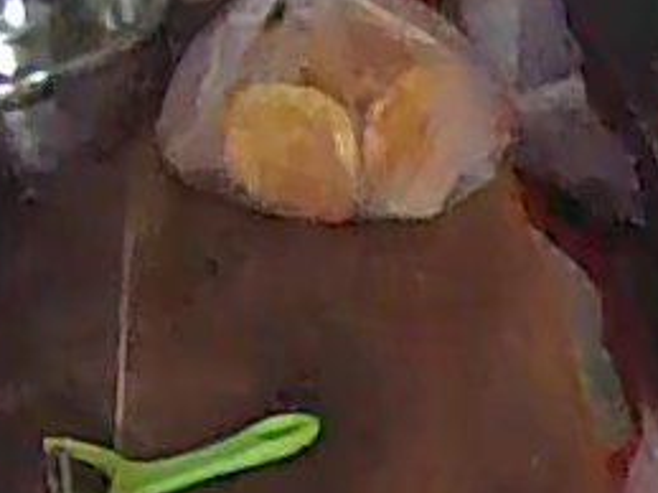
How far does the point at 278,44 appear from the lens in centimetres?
92.7

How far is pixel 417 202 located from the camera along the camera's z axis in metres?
0.973

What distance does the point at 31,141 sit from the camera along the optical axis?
1012 mm

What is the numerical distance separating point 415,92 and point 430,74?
0.054 ft

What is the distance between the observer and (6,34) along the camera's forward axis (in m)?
1.163

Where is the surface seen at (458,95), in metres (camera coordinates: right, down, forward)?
(0.084, -0.098, 0.956)

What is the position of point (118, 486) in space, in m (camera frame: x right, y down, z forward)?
(-0.111, 0.127, 0.784)

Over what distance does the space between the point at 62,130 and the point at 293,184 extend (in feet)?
0.554

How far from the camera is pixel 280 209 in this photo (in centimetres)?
98.0

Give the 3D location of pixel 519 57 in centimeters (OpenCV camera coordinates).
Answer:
(18.7, -18.5, 144.4)

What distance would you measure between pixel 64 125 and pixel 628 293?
543 millimetres

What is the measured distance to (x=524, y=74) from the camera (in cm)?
146.7

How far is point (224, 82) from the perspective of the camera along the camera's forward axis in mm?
934

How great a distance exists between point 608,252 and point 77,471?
0.652 meters

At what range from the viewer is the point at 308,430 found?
31.33 inches

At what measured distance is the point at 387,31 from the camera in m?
0.938
